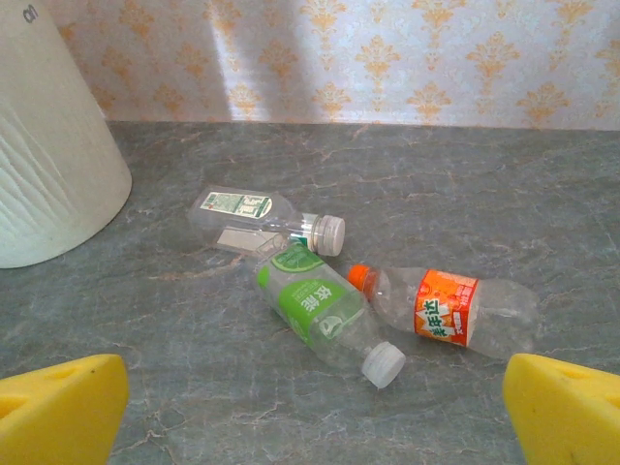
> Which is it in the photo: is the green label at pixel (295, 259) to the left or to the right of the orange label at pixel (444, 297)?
Left.
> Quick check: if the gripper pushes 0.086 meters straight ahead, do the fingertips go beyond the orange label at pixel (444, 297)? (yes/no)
No.
